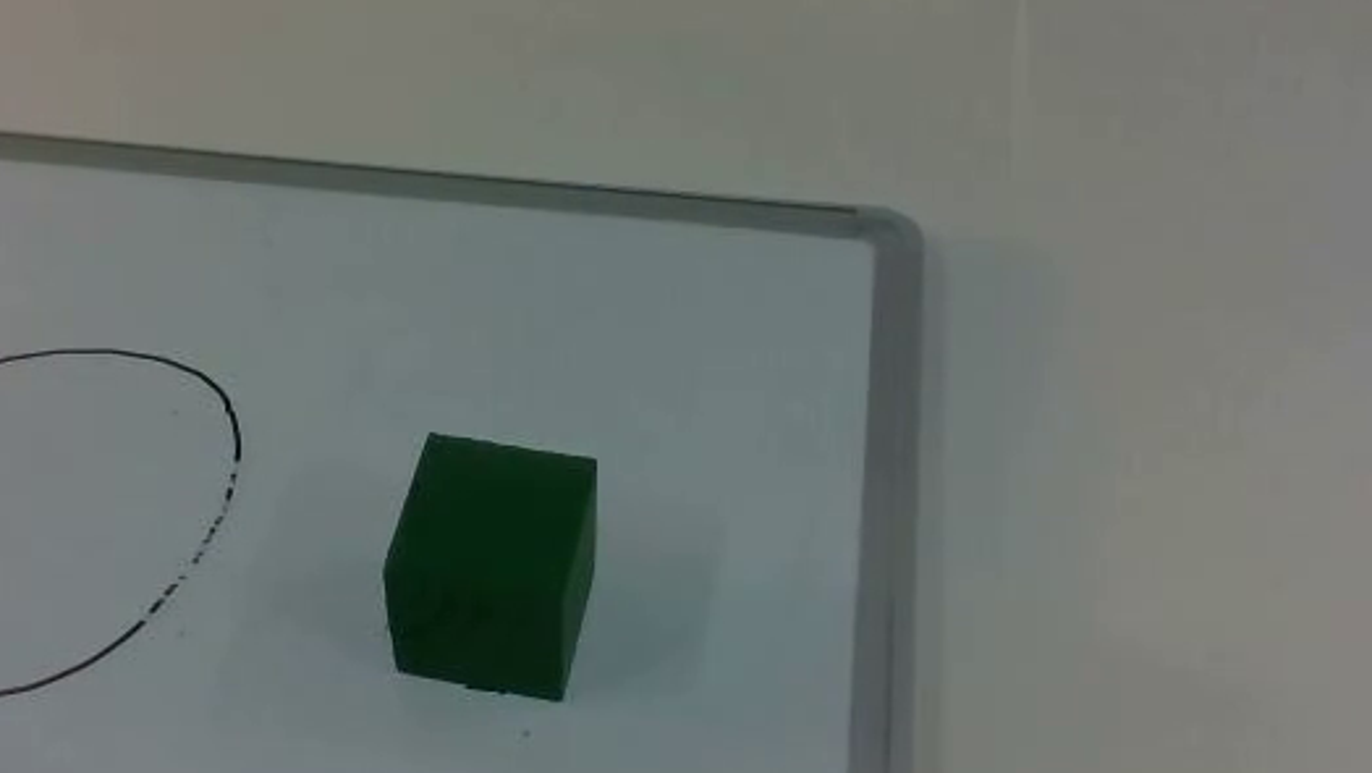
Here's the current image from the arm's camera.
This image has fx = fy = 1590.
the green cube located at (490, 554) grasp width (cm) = 5.6
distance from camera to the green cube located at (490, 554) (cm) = 40.7
